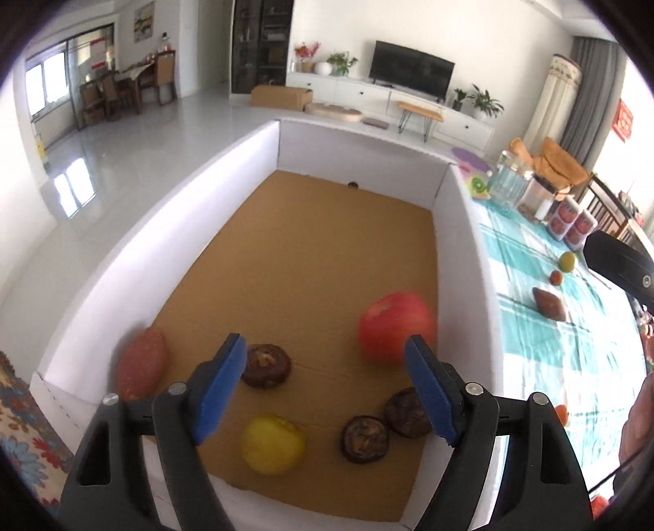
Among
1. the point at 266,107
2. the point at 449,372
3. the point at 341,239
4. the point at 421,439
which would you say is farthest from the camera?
the point at 266,107

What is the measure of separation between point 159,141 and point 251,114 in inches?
37.85

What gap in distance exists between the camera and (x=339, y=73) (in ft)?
6.991

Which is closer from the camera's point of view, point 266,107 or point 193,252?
point 193,252

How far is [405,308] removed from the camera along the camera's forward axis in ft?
0.609

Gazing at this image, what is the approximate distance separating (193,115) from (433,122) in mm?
2595

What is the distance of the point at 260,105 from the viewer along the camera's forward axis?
7.406 ft

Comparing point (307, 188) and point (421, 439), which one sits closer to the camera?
point (421, 439)

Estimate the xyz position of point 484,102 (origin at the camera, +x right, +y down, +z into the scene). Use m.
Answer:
(1.682, -1.761, 1.798)

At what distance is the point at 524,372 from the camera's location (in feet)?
0.745

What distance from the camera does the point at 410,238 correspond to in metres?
0.344

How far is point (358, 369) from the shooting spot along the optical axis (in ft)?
0.713

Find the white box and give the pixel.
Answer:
(466, 262)

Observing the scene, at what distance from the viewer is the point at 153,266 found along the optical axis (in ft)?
0.648

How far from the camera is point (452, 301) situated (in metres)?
0.234

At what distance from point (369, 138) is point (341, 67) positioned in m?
2.636

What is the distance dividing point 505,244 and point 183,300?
521mm

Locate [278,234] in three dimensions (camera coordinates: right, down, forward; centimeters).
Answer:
(-5.7, -4.6, 31.4)
